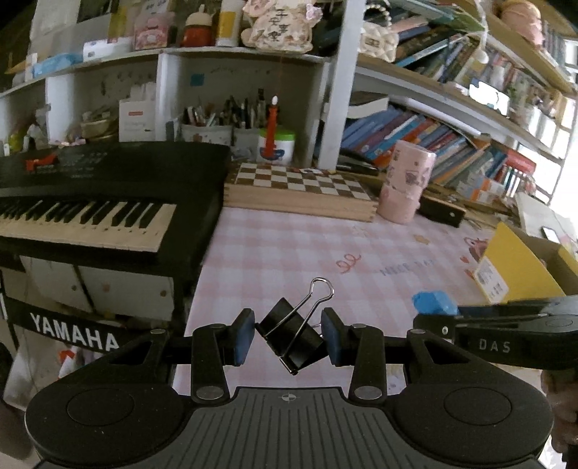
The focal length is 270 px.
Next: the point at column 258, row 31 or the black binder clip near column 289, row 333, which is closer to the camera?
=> The black binder clip near column 289, row 333.
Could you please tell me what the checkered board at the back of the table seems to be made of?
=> It seems to be made of wood.
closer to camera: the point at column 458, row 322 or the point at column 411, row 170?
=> The point at column 458, row 322.
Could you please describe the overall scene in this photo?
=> A cluttered home workspace is shown, with a table under a pale pinkish cloth in the middle and an electronic keyboard on the left. Shelves behind the table hold books, containers and assorted ornaments. In the foreground, a gripper holds a small item above the table, and another robotic arm or gripper is visible on the right.
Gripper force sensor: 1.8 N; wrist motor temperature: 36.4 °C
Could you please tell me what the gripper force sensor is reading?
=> 1.8 N
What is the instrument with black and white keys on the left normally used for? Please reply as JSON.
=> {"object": "electronic keyboard", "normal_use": "playing music"}
